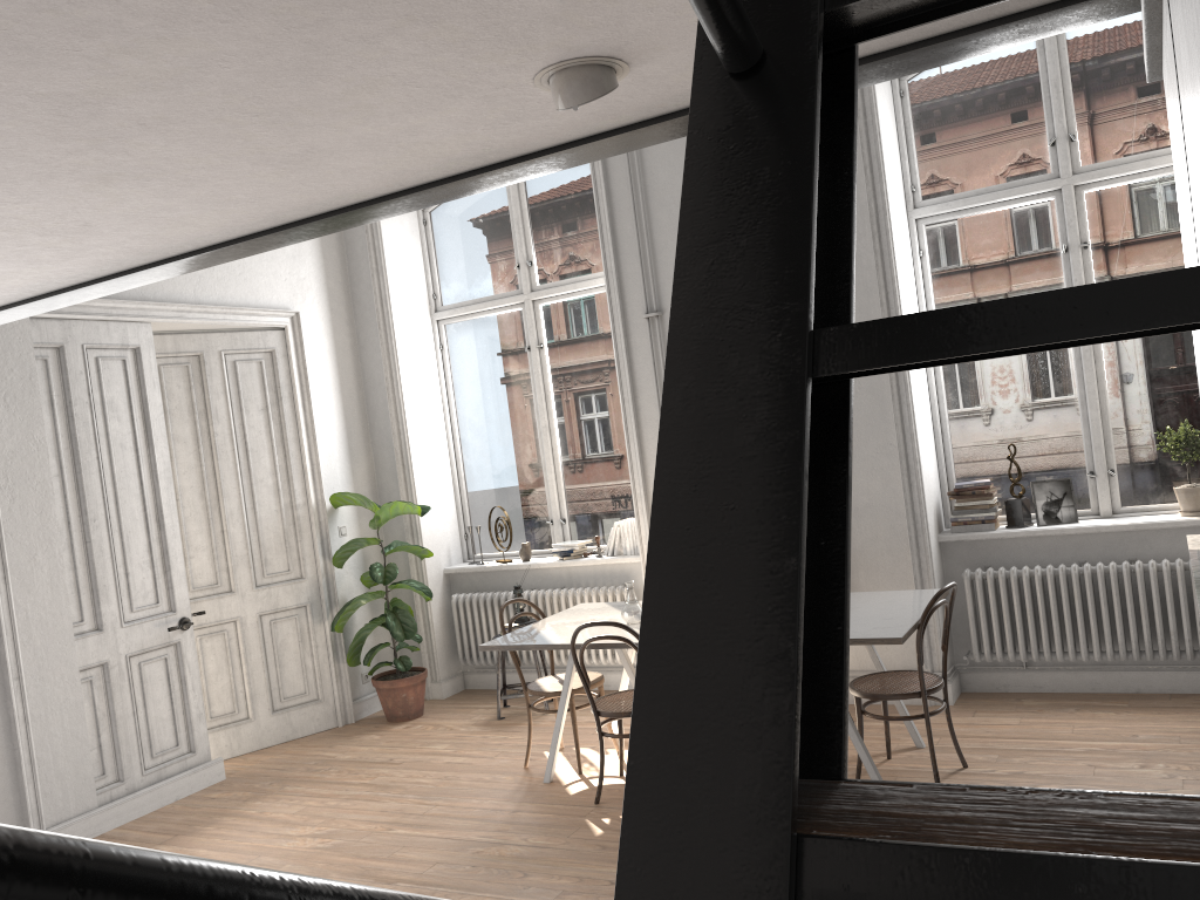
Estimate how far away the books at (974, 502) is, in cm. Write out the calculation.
Edges: (951, 504), (998, 502)
True size ≈ 27.8 cm
Size in the image = √((998 − 951)² + (504 − 502)²) = 47 px
Focal length ≈ 1040 px
Depth = focal length × true size / size in the image = 1040 × 27.8 / 47 = 615.1 cm
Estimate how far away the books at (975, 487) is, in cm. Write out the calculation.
Edges: (952, 490), (992, 484)
True size ≈ 23.8 cm
Size in the image = √((992 − 952)² + (490 − 484)²) = 40 px
Depth = focal length × true size / size in the image = 1040 × 23.8 / 40 = 618.8 cm
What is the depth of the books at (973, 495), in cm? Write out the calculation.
Edges: (948, 495), (997, 495)
True size ≈ 29.0 cm
Size in the image = 997 − 948 = 49 px
Depth = focal length × true size / size in the image = 1040 × 29.0 / 49 = 615.5 cm
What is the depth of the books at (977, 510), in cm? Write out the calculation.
Edges: (951, 512), (998, 508)
True size ≈ 27.9 cm
Size in the image = √((998 − 951)² + (512 − 508)²) = 47 px
Depth = focal length × true size / size in the image = 1040 × 27.9 / 47 = 617.4 cm
